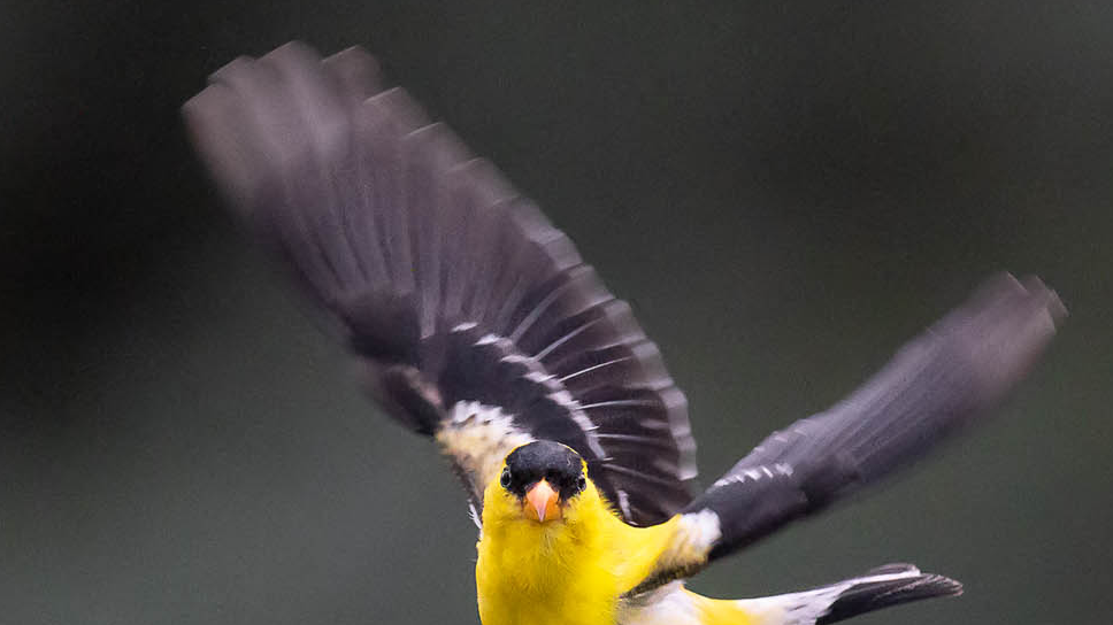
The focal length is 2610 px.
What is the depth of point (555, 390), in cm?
47.4
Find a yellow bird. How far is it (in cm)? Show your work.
Position in the image: (576, 403)
Endpoints: (197, 100), (849, 615)
Span in pixels = √((849 - 197)² + (615 - 100)²) = 831 px
True span ≈ 14.5 cm
Depth = focal length × true span / span in pixels = 2610 × 14.5 / 831 = 45.5 cm
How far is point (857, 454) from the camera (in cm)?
41.0
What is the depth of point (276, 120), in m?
0.452
